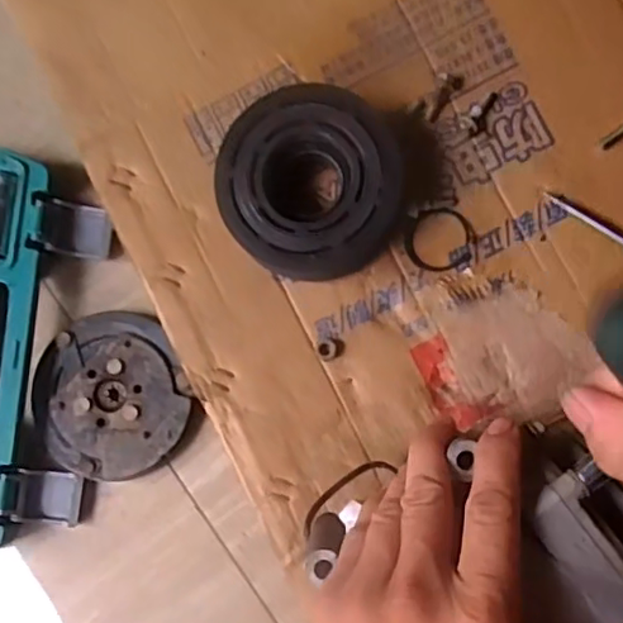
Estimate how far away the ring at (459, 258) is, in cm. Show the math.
Edges: (403, 240), (476, 240)
Real size: about 4.3 cm
Size in pixels = 476 - 403 = 73 px
Focal length: about 730 px
Distance = focal length * real size / size in pixels = 730 * 4.3 / 73 = 43.0 cm
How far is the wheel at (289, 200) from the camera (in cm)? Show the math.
Edges: (312, 83), (312, 282)
Real size: about 11.4 cm
Size in pixels = 282 - 83 = 199 px
Distance = focal length * real size / size in pixels = 730 * 11.4 / 199 = 41.8 cm
